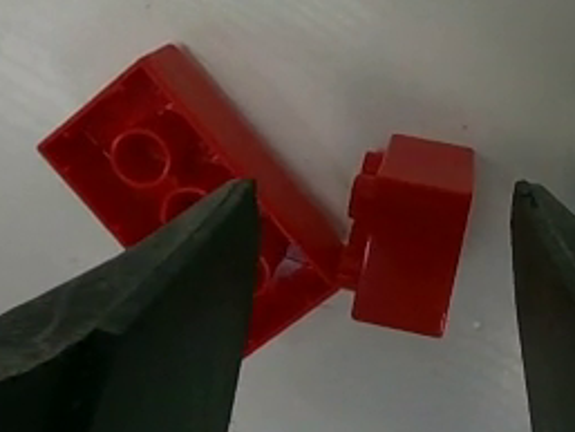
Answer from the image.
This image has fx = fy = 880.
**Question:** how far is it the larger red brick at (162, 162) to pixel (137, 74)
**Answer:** approx. 0.8 in

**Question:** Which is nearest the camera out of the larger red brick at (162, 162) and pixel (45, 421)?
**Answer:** pixel (45, 421)

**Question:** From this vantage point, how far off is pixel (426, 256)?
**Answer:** approx. 6.8 in

